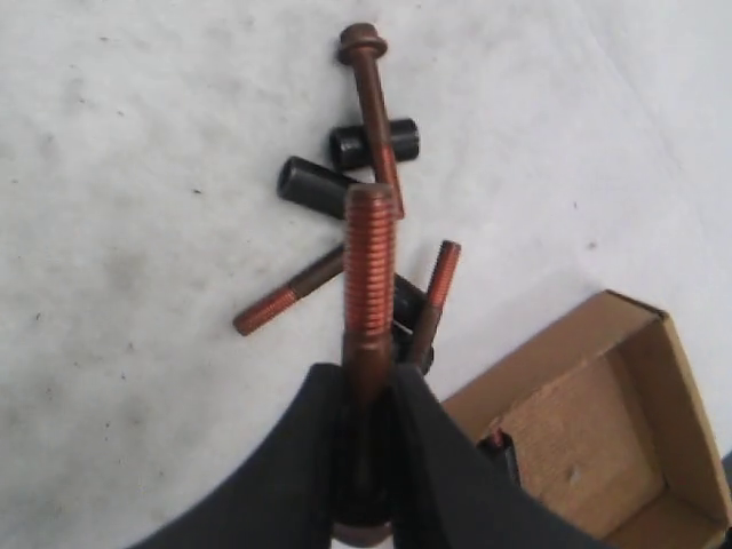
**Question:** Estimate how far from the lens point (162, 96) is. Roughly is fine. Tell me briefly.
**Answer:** Looks like 212 millimetres.

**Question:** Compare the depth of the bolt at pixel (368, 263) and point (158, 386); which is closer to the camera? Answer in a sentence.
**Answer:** The bolt at pixel (368, 263) is closer.

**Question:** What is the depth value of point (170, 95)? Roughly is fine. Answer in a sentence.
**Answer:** Point (170, 95) sits about 212 millimetres away.

